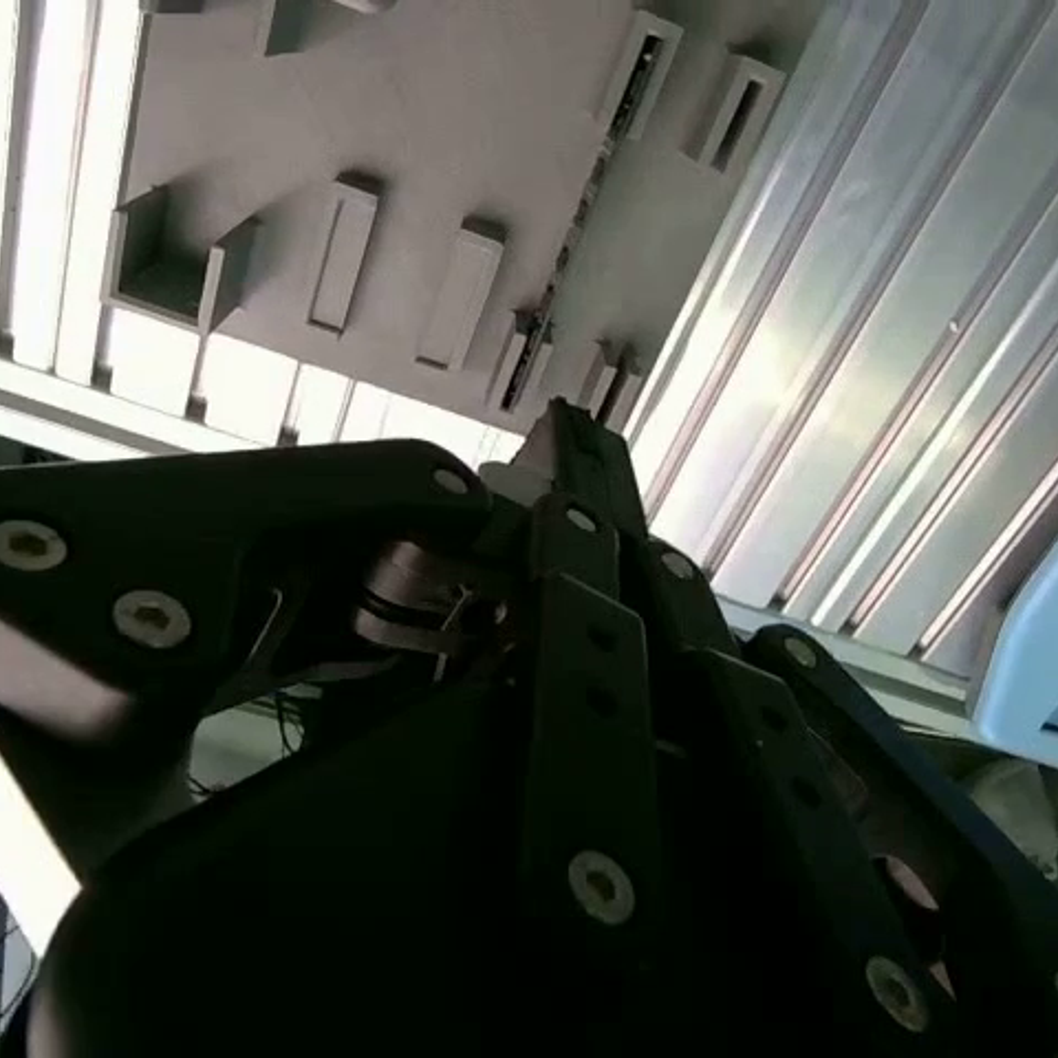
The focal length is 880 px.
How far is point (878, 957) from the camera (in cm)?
6.9
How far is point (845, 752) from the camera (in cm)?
10.8
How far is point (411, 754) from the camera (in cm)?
7.7
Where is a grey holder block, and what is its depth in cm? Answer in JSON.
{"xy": [159, 281], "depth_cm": 31.7}
